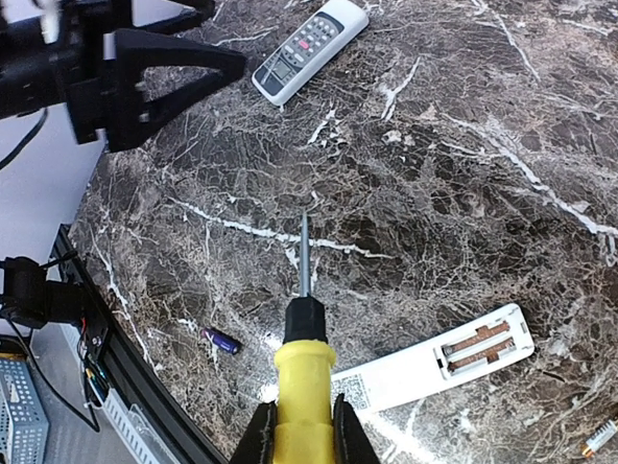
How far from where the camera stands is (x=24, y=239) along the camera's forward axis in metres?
0.530

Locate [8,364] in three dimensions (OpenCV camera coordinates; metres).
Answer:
(-0.630, 0.275, 0.530)

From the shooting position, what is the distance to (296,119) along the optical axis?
334 millimetres

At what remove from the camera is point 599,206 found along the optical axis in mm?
189

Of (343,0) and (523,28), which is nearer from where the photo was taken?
(523,28)

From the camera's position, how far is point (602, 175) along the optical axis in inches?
7.49

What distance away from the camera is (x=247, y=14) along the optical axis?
1.393 feet

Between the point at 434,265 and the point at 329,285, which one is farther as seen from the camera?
the point at 329,285

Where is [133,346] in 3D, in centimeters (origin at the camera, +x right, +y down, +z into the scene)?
(-21.7, 14.1, 39.0)

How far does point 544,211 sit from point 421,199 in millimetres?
92

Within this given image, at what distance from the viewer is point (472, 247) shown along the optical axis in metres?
0.231

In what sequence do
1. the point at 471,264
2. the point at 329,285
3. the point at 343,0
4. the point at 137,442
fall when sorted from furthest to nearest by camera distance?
the point at 137,442 > the point at 343,0 > the point at 329,285 > the point at 471,264

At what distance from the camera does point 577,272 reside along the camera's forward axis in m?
0.190

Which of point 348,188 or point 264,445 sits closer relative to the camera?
point 264,445

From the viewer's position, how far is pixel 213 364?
32.0cm

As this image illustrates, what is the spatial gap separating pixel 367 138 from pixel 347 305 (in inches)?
5.42

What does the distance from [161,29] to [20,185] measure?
49.1 centimetres

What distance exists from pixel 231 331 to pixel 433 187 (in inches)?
8.54

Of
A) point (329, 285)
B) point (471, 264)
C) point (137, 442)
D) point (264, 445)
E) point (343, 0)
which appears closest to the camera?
point (264, 445)

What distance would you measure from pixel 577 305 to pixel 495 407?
86mm

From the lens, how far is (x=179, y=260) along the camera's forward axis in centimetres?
37.5

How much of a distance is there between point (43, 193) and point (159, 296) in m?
0.372

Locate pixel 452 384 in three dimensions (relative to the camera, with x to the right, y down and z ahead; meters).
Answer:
(0.090, 0.095, 0.198)
